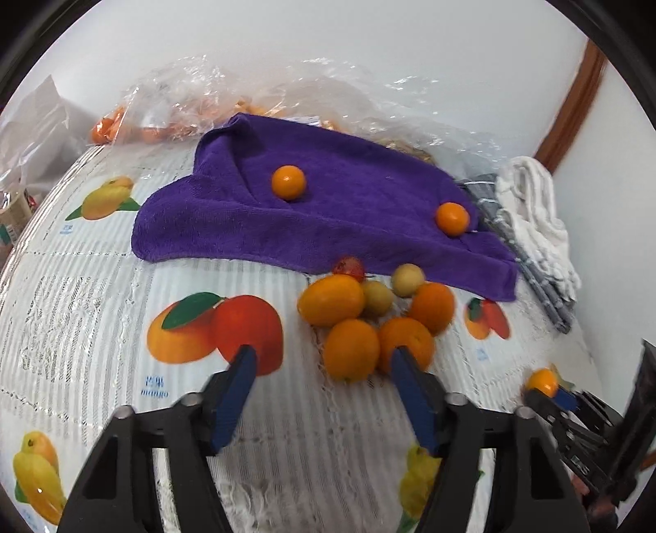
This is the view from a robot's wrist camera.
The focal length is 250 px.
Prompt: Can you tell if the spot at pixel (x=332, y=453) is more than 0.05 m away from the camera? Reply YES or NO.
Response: YES

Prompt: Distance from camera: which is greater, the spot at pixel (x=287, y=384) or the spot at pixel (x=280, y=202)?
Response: The spot at pixel (x=280, y=202)

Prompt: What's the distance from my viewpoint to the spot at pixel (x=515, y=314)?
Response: 0.242 m

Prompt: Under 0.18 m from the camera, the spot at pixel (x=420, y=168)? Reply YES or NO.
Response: NO

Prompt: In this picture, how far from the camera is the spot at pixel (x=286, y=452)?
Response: 0.107 m

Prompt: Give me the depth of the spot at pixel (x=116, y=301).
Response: 0.120 m

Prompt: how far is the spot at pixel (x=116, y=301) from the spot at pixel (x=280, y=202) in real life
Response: 0.150 m

